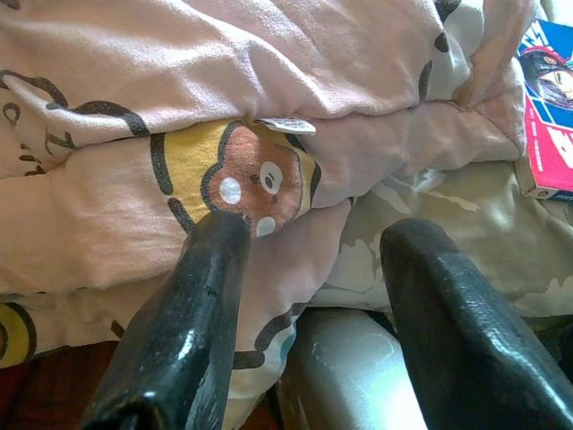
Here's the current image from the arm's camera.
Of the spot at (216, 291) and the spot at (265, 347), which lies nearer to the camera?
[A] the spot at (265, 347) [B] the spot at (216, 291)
[B]
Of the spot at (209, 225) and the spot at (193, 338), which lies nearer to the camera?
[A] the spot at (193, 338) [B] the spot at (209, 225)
[A]
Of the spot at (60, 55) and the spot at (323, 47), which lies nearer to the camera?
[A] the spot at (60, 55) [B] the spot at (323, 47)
[A]
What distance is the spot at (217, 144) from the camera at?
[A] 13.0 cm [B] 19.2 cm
[A]
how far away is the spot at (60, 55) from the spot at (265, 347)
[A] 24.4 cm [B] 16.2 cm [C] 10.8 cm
[B]
